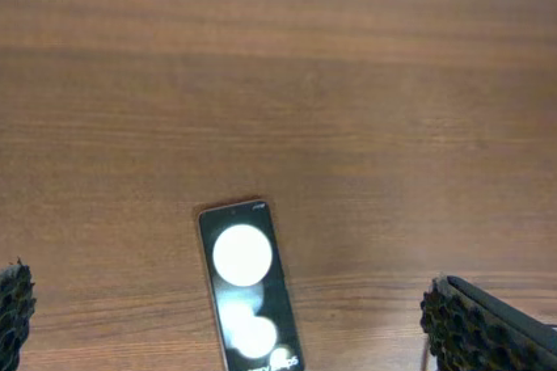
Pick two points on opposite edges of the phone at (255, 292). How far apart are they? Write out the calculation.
Actual size ≈ 6.8 cm
Edges: (214, 301), (285, 286)
Apparent size = sqrt((285 - 214)^2 + (301 - 286)^2) = 73 px
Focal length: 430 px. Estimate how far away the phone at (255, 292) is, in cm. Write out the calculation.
Distance = focal length * actual size / apparent size = 430 * 6.8 / 73 = 40.1 cm
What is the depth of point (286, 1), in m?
0.491
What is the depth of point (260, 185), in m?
0.433
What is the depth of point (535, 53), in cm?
54.3
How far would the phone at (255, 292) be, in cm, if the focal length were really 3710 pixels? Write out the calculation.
Distance = focal length * actual size / apparent size = 3710 * 6.8 / 73 = 345.6 cm
